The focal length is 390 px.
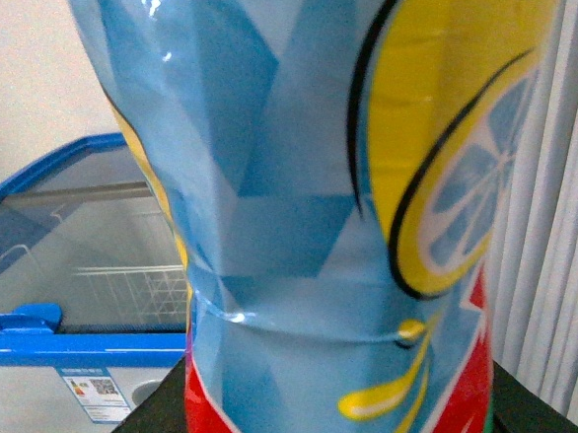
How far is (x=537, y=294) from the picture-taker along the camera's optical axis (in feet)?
1.549

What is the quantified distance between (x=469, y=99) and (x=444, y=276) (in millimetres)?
27

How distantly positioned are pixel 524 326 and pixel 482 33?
583 mm

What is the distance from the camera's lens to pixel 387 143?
0.053 metres

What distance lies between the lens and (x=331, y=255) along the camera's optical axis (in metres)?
0.057

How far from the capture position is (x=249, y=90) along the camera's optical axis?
51 millimetres

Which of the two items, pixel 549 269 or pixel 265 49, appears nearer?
pixel 265 49

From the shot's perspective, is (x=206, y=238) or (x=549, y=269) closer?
(x=206, y=238)

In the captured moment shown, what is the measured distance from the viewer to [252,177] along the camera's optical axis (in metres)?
0.055

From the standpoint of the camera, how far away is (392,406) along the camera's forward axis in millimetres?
58

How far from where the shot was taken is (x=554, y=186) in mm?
417

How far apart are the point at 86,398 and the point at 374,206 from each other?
539mm

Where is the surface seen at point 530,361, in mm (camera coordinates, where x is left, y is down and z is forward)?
(-327, 197, 524)

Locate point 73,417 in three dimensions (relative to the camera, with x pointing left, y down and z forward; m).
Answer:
(0.275, 0.257, 0.499)

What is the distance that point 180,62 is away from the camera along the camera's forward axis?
0.051m

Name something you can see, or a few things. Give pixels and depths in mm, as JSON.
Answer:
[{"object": "drink", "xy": [331, 223], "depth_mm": 56}]

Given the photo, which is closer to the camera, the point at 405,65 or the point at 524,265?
the point at 405,65
